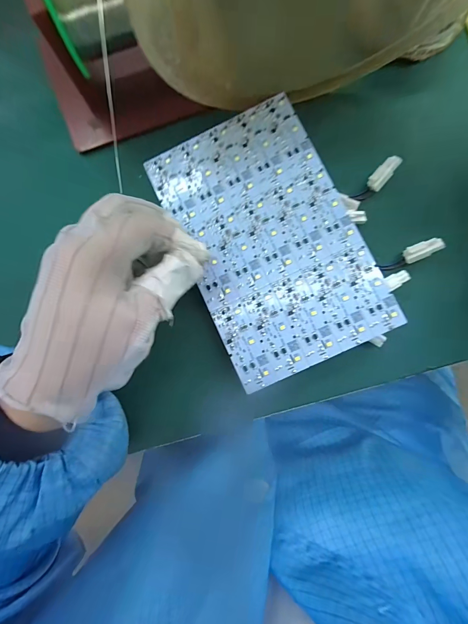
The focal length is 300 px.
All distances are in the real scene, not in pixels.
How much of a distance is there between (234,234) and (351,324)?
105 mm

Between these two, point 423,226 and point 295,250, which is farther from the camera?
point 423,226

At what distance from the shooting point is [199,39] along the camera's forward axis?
6.82 inches

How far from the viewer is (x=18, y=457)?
0.499ft

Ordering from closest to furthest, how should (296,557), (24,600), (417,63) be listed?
(296,557) → (24,600) → (417,63)

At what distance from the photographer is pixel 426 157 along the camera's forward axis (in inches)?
10.15

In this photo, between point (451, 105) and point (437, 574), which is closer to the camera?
point (437, 574)

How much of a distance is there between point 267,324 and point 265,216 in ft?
0.260

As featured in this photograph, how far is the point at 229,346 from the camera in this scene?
0.715 ft

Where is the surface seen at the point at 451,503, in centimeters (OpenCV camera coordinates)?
(11.5, 10.1, 16.1)

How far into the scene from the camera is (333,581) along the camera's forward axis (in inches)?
6.01

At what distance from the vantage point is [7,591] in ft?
0.639

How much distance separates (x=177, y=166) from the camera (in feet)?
0.769

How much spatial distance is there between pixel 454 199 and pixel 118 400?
12.14 inches

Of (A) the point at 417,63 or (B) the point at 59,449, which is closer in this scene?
(B) the point at 59,449

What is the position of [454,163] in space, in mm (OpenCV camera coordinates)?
(185, -125, 256)

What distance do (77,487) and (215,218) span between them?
193 mm

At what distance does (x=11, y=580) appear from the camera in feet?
0.652

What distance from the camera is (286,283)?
0.714 ft

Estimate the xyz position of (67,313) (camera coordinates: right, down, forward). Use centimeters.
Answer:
(-7.5, 0.1, 13.8)

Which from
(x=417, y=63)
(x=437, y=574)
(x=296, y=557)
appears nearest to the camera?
(x=437, y=574)

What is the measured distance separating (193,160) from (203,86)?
49mm

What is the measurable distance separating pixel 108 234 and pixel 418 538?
8.58 inches
